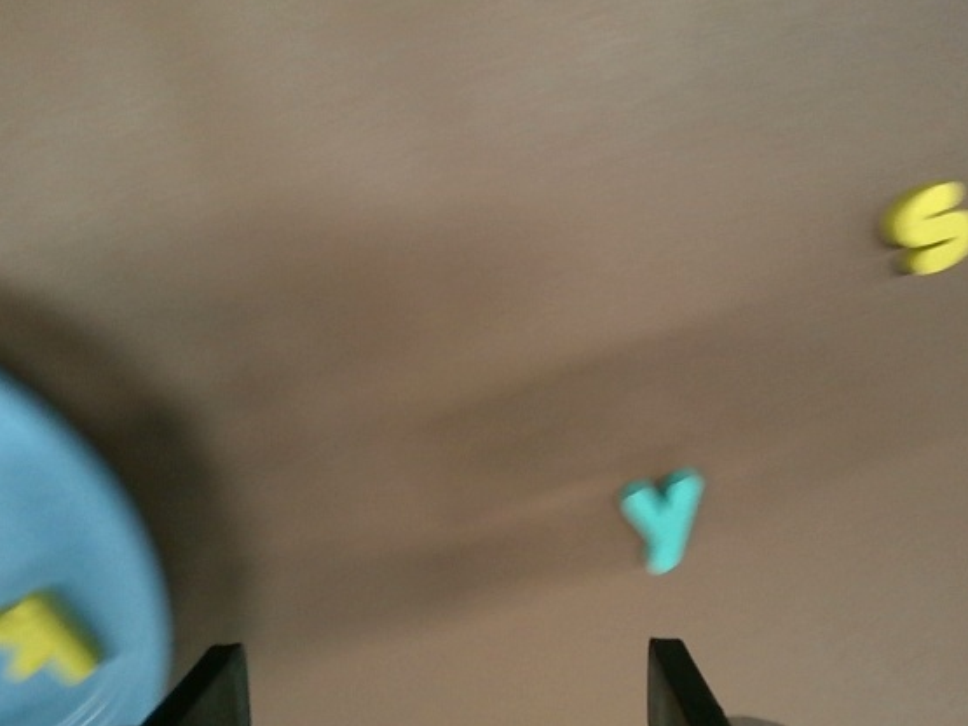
the blue plate near (32, 513) forward distance from tips along the approach axis: 41 millimeters
gripper line to the blue plate near (32, 513), vertical (wrist cam): up: 24 millimeters
the blue plate near (32, 513) left/right from fingers: left: 130 millimeters
